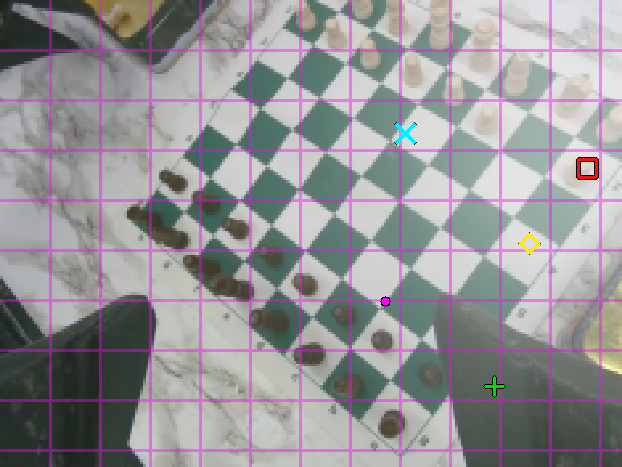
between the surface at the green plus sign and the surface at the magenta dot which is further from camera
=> The surface at the magenta dot
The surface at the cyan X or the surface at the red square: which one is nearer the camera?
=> The surface at the red square
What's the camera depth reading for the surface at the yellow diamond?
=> 34.7 cm
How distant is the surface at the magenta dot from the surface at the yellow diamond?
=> 11.0 cm
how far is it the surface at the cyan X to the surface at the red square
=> 13.2 cm
